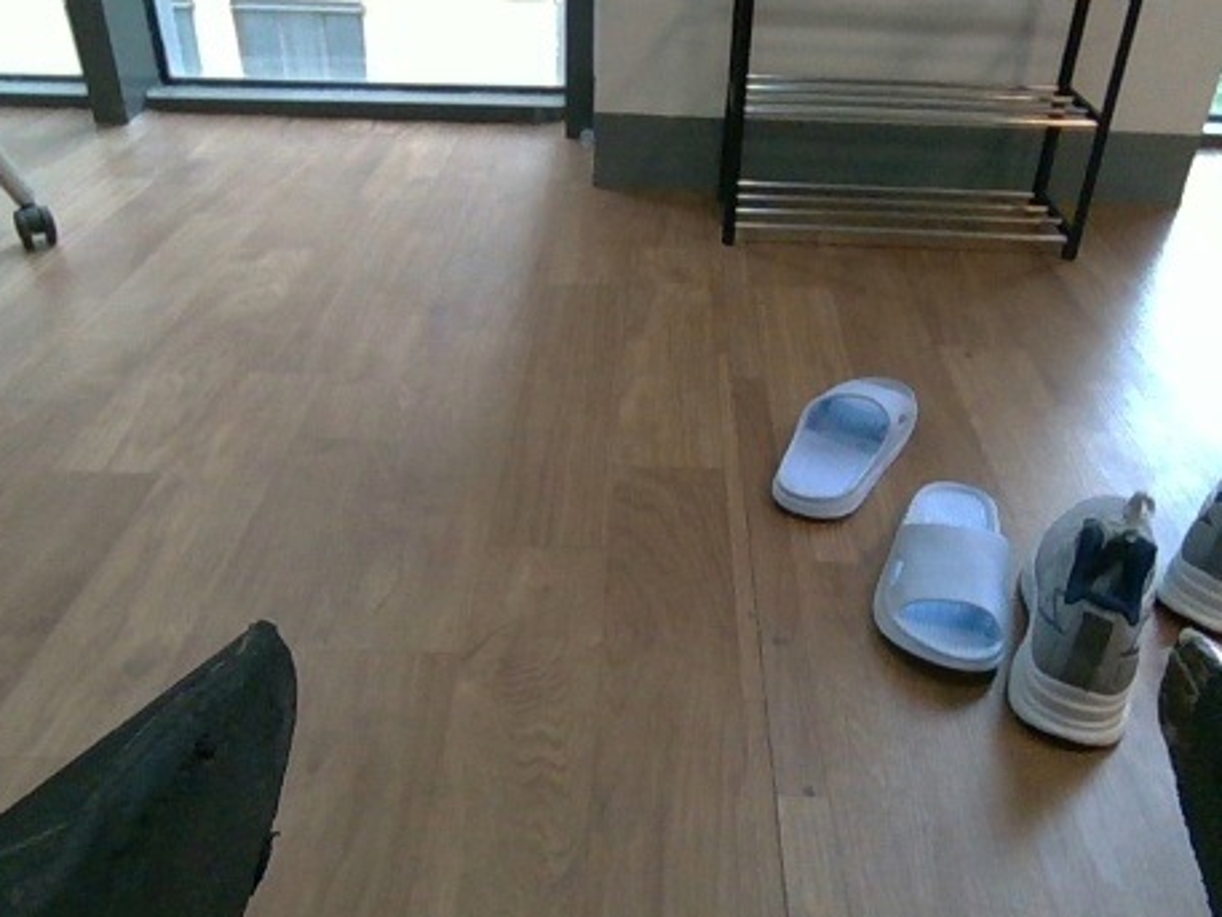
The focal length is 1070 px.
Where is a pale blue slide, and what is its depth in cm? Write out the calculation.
Pixel: (945, 573)
Edge pixels: (886, 563), (1012, 588)
Size in the image = sqrt((1012 - 886)**2 + (588 - 563)**2) = 128 px
Real size ~ 9.8 cm
Depth = focal length * real size / size in the image = 1070 * 9.8 / 128 = 81.9 cm
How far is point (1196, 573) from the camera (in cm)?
83.8
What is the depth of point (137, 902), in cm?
7.4
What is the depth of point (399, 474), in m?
0.997
